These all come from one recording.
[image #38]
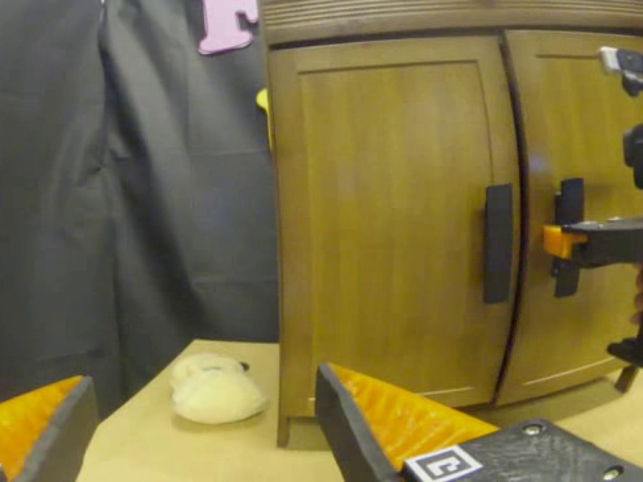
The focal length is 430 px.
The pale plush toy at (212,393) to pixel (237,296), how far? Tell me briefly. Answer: roughly 66.1 centimeters
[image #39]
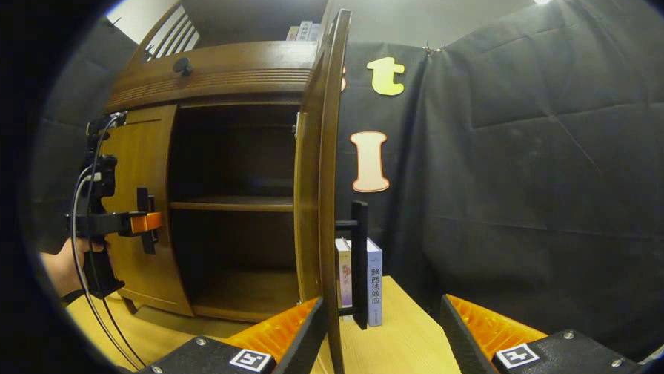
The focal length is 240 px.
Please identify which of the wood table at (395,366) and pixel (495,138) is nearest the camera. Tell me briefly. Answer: Looks like the wood table at (395,366).
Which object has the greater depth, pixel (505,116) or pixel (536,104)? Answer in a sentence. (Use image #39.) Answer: Pixel (505,116) lies farther out.
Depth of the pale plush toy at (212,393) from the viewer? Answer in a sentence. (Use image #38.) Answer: It's 69.7 centimeters away.
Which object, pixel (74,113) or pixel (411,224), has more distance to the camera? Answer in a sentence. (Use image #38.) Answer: Pixel (74,113), it's more distant.
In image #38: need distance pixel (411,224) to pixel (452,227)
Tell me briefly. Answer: Best guess: 5.5 centimeters.
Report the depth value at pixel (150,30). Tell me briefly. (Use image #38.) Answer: 122.0 centimeters from the camera.
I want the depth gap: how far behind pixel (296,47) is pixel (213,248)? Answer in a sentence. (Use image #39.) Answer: Depth difference is 30.6 centimeters.
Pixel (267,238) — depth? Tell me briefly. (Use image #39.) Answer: Depth: 73.0 centimeters.
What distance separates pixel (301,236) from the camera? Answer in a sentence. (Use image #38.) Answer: The depth is 53.4 centimeters.
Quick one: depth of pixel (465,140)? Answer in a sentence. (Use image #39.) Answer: The camera is 87.6 centimeters from pixel (465,140).
